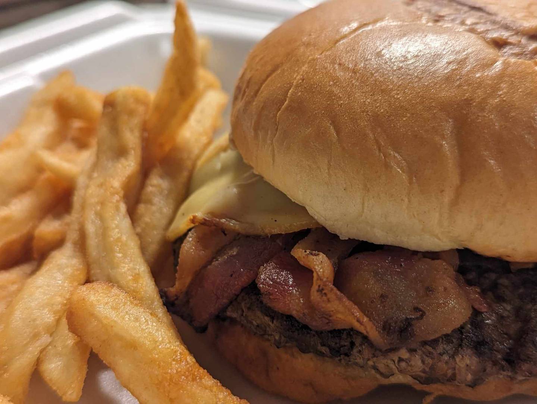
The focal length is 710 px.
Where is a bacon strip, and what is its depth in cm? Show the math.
Position in the image: (405, 294)
Endpoints: (338, 270), (468, 317)
Apparent size = sqrt((468 - 338)^2 + (317 - 270)^2) = 138 px
Real size ≈ 3.3 cm
Distance from the camera = focal length * real size / apparent size = 710 * 3.3 / 138 = 17.0 cm
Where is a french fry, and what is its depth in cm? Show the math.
Position in the image: (112, 197)
Endpoints: (116, 91), (127, 291)
Apparent size = sqrt((127 - 116)^2 + (291 - 91)^2) = 200 px
Real size ≈ 5.6 cm
Distance from the camera = focal length * real size / apparent size = 710 * 5.6 / 200 = 19.9 cm
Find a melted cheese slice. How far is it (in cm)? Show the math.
Position in the image: (235, 198)
Endpoints: (190, 185), (318, 224)
Apparent size = sqrt((318 - 190)^2 + (224 - 185)^2) = 134 px
Real size ≈ 3.7 cm
Distance from the camera = focal length * real size / apparent size = 710 * 3.7 / 134 = 19.6 cm
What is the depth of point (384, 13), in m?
0.182
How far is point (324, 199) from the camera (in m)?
0.171
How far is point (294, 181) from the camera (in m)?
0.175
